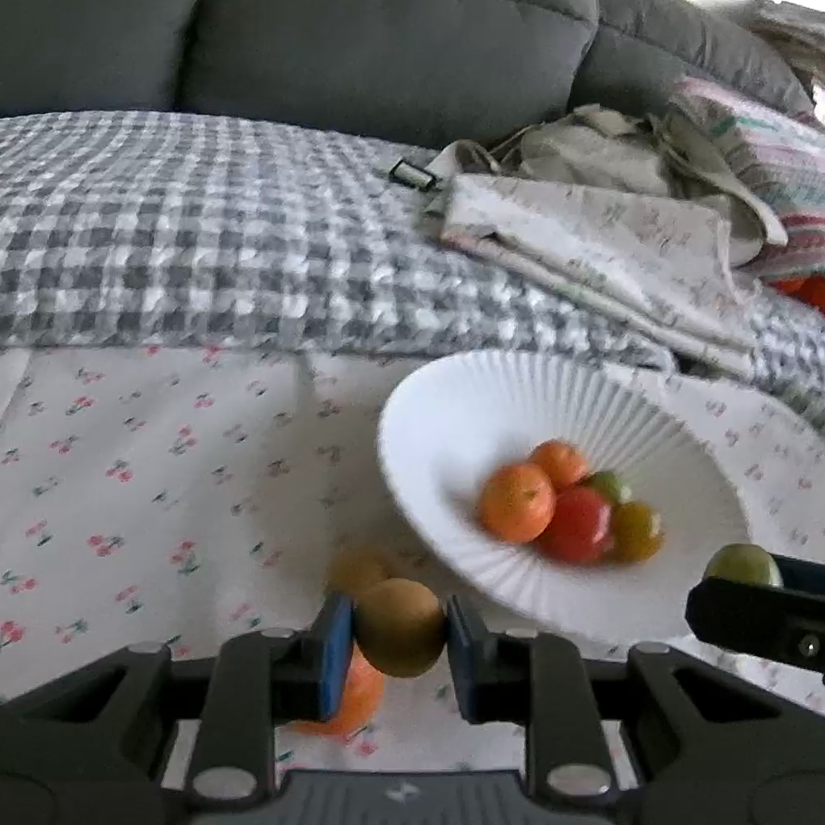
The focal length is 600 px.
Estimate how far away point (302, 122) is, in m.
0.733
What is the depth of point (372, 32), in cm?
68.4
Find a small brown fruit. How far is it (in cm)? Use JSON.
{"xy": [359, 569], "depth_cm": 25.5}
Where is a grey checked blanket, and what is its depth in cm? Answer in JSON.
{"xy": [127, 237], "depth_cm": 36.6}
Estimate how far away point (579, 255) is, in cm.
47.9
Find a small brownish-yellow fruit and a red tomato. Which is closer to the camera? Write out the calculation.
Small brownish-yellow fruit: at (401, 625), depth ≈ 13.4 cm
Red tomato: at (579, 524), depth ≈ 28.9 cm
Comparison: 13.4 < 28.9
Closer: small brownish-yellow fruit
